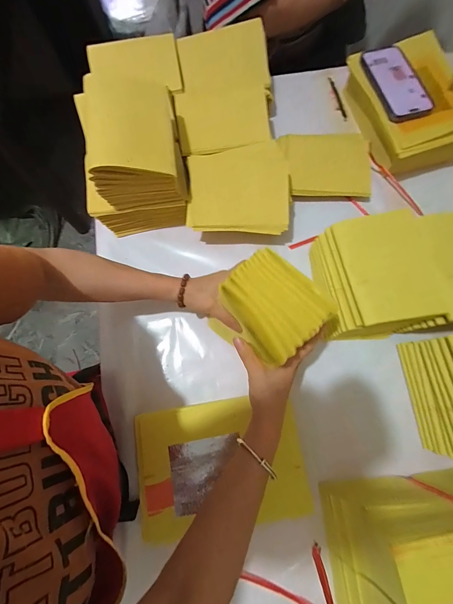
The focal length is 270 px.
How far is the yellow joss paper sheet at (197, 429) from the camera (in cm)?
40.0
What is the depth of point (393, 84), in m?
0.478
